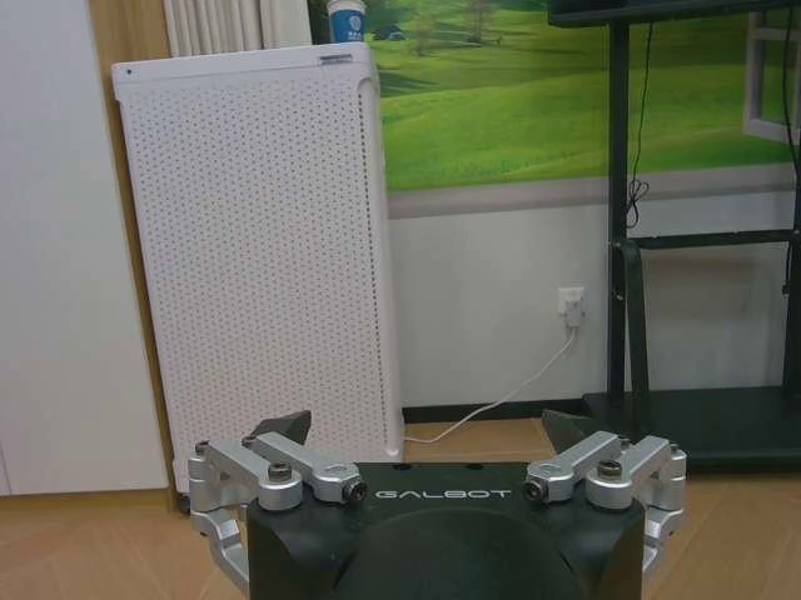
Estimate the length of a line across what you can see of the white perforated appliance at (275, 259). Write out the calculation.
True span ≈ 55.2 cm
Opposite edges: (146, 278), (388, 244)
Apparent span = √((388 − 146)² + (278 − 244)²) = 244 px
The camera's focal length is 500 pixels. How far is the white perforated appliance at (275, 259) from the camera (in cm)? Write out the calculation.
Distance from the camera = focal length × true span ÷ apparent span = 500 × 55.2 ÷ 244 = 113.1 cm
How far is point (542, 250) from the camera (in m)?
1.546
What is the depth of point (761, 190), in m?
1.483
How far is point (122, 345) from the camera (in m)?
1.134
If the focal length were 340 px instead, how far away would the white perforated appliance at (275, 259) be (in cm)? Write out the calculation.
Distance from the camera = focal length × true span ÷ apparent span = 340 × 55.2 ÷ 244 = 76.9 cm
